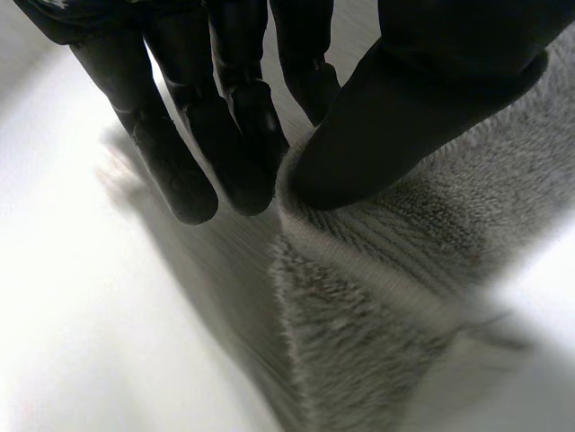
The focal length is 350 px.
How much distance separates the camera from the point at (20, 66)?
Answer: 546 millimeters
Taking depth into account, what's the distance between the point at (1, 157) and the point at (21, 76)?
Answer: 195 millimeters
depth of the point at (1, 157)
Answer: 441 millimeters
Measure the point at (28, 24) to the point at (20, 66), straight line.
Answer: 63 millimeters
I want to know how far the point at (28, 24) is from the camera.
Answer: 527 millimeters
